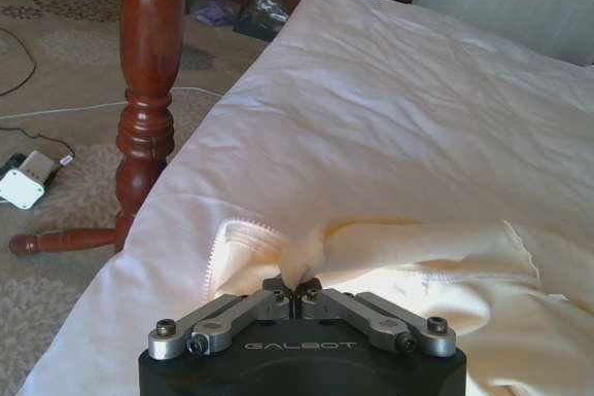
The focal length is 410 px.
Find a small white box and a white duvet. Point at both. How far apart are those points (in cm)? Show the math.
Small white box: at (21, 186), depth ≈ 107.0 cm
White duvet: at (382, 108), depth ≈ 63.5 cm
Difference across the image ≈ 84.2 cm
Depth difference = 107.0 - 63.5 = 43.5 cm
Total distance = sqrt(difference across the image^2 + depth difference^2) = sqrt(84.2^2 + 43.5^2) = 94.8 cm
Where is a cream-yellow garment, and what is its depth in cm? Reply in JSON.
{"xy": [517, 343], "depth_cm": 24.1}
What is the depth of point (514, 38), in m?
3.108
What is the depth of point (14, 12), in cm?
212.1
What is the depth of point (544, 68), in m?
1.248
